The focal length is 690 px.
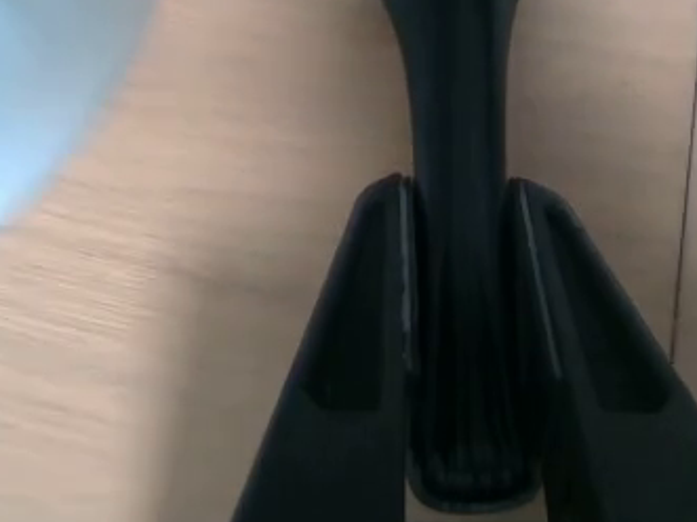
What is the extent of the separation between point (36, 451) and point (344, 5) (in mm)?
139

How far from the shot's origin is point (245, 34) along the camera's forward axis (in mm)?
193

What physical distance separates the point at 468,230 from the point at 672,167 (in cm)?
9.1

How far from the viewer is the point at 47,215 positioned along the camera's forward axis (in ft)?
0.60

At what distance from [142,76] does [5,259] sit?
0.06 meters

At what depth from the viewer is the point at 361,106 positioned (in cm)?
18.5

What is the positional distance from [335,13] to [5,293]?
113 mm

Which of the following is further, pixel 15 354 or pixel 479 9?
pixel 15 354

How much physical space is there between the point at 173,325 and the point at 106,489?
3.9 centimetres

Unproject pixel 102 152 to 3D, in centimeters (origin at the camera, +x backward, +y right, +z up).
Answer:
(-18.8, -6.5, 2.9)

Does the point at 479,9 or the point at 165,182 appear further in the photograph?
the point at 165,182

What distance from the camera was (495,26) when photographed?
0.423 feet

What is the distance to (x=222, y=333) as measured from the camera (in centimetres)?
16.9

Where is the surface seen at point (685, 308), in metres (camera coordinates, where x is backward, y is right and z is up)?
(-0.162, 0.083, -0.012)

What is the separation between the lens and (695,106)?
7.13 inches

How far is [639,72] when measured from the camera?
0.612 feet

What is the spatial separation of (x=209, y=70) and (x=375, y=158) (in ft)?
0.18

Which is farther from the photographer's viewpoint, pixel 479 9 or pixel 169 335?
pixel 169 335

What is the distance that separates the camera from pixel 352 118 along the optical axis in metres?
0.18

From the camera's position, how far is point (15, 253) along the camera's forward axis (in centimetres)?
18.1

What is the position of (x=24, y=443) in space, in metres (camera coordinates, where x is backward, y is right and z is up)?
(-0.170, -0.075, -0.042)
